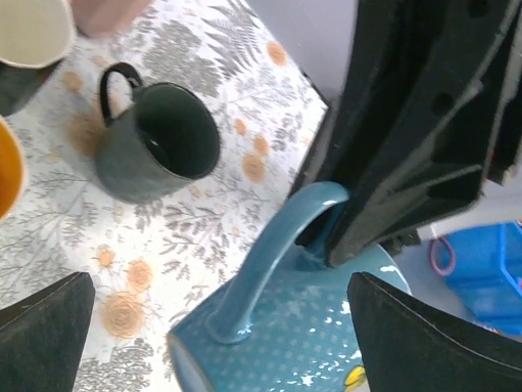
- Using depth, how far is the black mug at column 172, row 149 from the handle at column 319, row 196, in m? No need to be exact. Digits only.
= 0.29
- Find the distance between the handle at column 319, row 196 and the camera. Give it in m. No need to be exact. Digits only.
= 0.18
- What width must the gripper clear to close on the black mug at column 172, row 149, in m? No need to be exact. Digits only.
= 0.10
